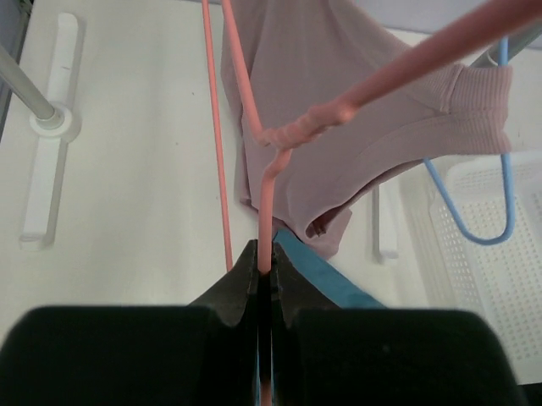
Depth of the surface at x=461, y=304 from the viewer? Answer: Roughly 51.6 centimetres from the viewpoint.
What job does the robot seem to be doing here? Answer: It seems to be handling a pink hanger or cord near a piece of clothing, possibly to hang or unhang laundry.
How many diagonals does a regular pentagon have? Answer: A regular pentagon has five diagonals.
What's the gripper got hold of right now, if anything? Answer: a pink cord or strap
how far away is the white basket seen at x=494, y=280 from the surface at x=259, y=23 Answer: Roughly 52.9 centimetres.
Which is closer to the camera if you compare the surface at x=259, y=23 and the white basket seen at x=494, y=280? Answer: The closer one is the surface at x=259, y=23.
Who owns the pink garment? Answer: I can't tell who owns it from a photo.
